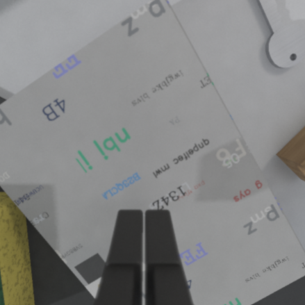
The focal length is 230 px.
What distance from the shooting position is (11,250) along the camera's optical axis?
0.129 metres

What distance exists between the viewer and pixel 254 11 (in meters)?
0.131

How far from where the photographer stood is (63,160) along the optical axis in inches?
4.58

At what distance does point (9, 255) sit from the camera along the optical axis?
12.6cm

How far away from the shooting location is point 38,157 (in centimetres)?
11.5

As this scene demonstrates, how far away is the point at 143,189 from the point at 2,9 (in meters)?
0.122

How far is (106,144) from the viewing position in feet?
0.380

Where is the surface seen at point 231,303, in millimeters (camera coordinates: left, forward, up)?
(-47, 142, -90)

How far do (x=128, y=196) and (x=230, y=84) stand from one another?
0.288 feet

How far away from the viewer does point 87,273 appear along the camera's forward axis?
0.432 ft

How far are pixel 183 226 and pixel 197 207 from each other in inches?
0.52

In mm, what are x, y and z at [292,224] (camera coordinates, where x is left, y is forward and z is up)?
(-95, 163, -49)

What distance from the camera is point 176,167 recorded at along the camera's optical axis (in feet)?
0.397

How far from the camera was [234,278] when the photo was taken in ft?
0.454

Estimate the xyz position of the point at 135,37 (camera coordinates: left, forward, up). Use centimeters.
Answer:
(0.8, 10.6, 5.2)
